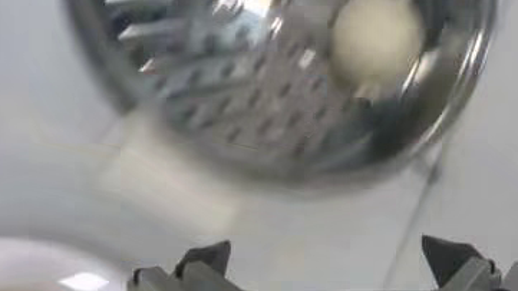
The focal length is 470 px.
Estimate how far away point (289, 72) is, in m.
0.358
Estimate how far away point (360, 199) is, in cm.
56.2
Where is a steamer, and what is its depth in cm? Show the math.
Location: (204, 55)
Edge pixels: (76, 28), (491, 28)
Size in the image = 491 - 76 = 415 px
Real size ≈ 27.6 cm
Depth = focal length × real size / size in the image = 470 × 27.6 / 415 = 31.3 cm
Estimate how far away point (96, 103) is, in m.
0.432
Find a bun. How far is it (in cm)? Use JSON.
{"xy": [378, 35], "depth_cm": 33.9}
